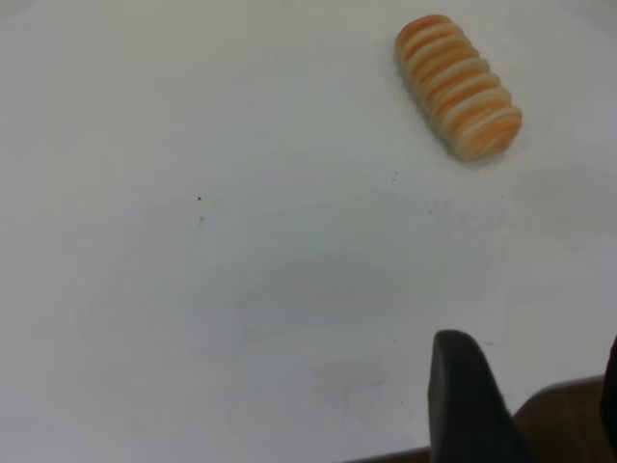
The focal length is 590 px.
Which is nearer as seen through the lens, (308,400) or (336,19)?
(308,400)

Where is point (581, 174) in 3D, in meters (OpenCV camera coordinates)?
(0.218, -0.053, 0.487)

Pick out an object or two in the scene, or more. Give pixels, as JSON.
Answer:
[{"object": "brown floor", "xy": [569, 424]}]

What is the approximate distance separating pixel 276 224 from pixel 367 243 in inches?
3.05

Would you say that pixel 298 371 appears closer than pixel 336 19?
Yes

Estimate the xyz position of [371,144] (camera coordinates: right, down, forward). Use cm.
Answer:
(4.9, -8.2, 51.5)

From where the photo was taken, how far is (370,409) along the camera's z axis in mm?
418

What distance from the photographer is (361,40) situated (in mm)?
568

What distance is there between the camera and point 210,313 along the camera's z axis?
0.46 m

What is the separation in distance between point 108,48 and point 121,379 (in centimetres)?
33.2

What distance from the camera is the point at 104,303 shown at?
469 mm

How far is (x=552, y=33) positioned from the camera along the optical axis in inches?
21.75

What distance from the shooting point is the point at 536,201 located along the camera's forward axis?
0.48m

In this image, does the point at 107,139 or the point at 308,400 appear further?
the point at 107,139

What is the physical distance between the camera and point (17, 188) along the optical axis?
52.3 centimetres

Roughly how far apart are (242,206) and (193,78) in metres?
0.15

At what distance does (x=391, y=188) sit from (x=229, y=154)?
0.478 feet

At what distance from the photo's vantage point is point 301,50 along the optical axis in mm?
568
